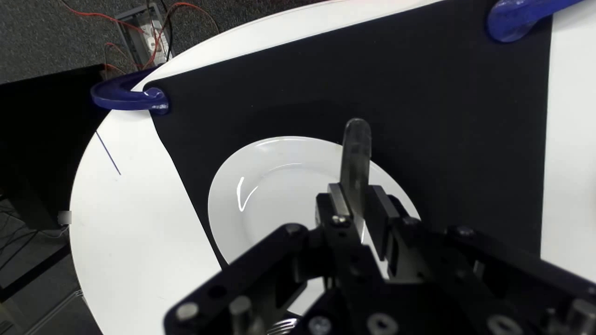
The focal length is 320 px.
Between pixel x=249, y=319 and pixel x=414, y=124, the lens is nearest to pixel x=249, y=319.
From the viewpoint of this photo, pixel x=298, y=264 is 11.5 cm away.
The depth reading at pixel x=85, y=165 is 45.9 cm.
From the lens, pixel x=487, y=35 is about 22.9 cm away.
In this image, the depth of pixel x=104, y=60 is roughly 130.5 cm.
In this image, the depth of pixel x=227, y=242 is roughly 39.7 cm.
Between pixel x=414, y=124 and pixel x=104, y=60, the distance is 140.8 cm.
